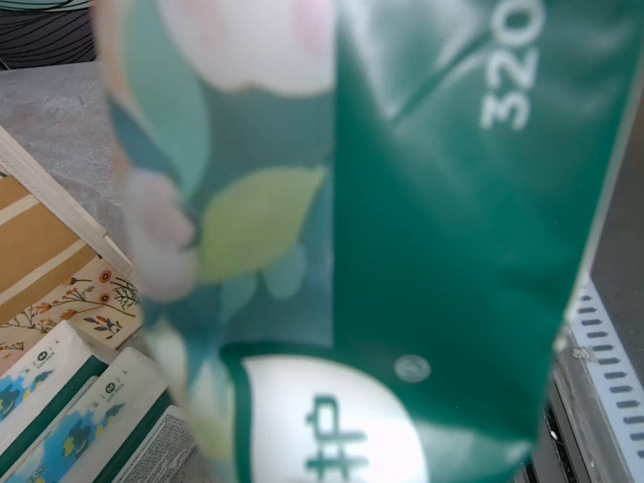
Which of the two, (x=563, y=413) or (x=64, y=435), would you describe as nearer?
(x=64, y=435)

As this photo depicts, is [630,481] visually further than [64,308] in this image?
No

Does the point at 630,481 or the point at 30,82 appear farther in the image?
the point at 30,82

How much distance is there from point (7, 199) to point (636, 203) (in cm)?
57.1

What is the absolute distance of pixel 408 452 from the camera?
0.06 m

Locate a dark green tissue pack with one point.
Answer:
(447,231)

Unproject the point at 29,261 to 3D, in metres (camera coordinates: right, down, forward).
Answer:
(-0.220, 0.013, 0.285)

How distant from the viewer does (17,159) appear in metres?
0.24

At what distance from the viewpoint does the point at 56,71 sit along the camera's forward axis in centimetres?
61.0

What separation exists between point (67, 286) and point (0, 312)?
4.4cm

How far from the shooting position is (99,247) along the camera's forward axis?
319mm

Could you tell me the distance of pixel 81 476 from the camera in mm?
232

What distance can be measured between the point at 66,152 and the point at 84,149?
2.3 centimetres

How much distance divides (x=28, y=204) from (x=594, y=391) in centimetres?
45.9

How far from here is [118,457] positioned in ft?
0.77

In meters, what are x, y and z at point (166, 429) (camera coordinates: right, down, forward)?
(-0.104, 0.118, 0.253)

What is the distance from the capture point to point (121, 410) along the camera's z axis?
0.25 meters

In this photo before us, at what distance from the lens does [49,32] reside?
0.64m
